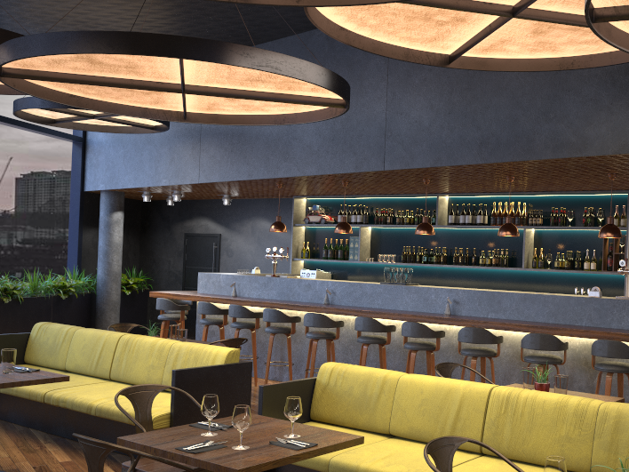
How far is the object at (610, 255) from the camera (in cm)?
1019.2
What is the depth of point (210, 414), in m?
4.11
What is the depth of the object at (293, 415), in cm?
419.3
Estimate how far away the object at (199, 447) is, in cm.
388.4
